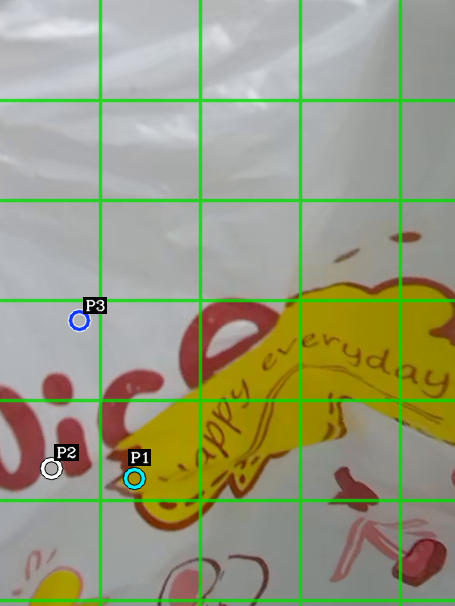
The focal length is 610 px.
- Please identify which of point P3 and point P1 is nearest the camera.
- Point P3.
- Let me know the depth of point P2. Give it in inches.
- 4.9 in.
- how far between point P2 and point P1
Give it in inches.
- 0.7 in.
